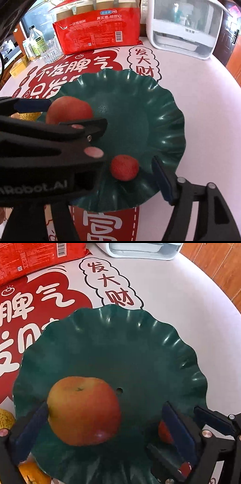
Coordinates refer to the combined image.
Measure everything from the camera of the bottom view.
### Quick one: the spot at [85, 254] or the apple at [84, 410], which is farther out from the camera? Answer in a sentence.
Of the apple at [84, 410] and the spot at [85, 254], the camera is farther from the spot at [85, 254].

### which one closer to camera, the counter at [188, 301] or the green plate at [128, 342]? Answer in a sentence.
Of the counter at [188, 301] and the green plate at [128, 342], the shallower in depth is the green plate.

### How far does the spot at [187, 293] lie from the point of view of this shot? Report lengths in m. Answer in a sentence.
The spot at [187, 293] sits 0.31 meters from the camera.

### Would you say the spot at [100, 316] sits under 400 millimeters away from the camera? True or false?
True

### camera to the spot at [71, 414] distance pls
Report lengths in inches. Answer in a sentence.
The distance between the lens and the spot at [71, 414] is 4 inches.

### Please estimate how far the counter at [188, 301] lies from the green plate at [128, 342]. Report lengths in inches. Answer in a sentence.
The vector from the counter at [188, 301] to the green plate at [128, 342] has a length of 8 inches.

